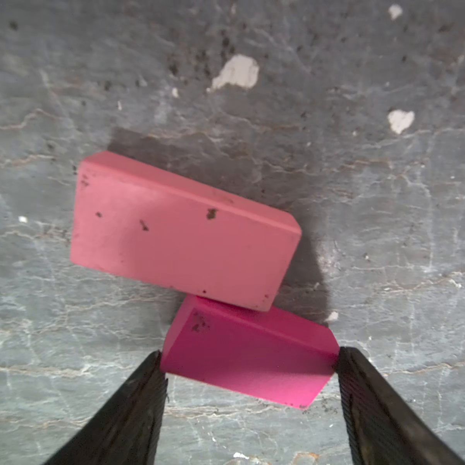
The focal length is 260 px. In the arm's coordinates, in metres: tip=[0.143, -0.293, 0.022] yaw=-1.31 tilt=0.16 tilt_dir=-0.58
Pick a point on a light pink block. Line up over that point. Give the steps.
Light pink block: at (179, 229)
Where the gripper would land: (253, 369)
Error right in the picture ≈ -0.021 m
Error up in the picture ≈ 0.054 m
Picture right, in the arm's axes = (cos(yaw), sin(yaw)) = (cos(-1.31), sin(-1.31)) = (0.258, -0.966)
Picture up, in the arm's axes = (-sin(yaw), cos(yaw)) = (0.966, 0.258)
Move = error right × picture right + error up × picture up = -0.021 × (0.258, -0.966) + 0.054 × (0.966, 0.258) = (0.047, 0.034) m
New position = tip + move = (0.143, -0.293) + (0.047, 0.034) = (0.190, -0.259) m
Length of the move = √(0.047² + 0.034²) = 0.058 m
Lined up before moving (within 0.02 m)? 0.058 ≥ 0.02, so no
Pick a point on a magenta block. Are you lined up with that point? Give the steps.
Magenta block: at (256, 372)
Where the gripper would land: (253, 369)
Error right in the picture ≈ 0.001 m
Error up in the picture ≈ 0.004 m
Picture right, in the arm's axes = (cos(yaw), sin(yaw)) = (cos(-1.31), sin(-1.31)) = (0.258, -0.966)
Picture up, in the arm's axes = (-sin(yaw), cos(yaw)) = (0.966, 0.258)
Move = error right × picture right + error up × picture up = 0.001 × (0.258, -0.966) + 0.004 × (0.966, 0.258) = (0.004, 0.000) m
New position = tip + move = (0.143, -0.293) + (0.004, 0.000) = (0.147, -0.293) m
Length of the move = √(0.004² + 0.000²) = 0.004 m
Lined up (within 0.02 m)? 0.004 < 0.02, so yes
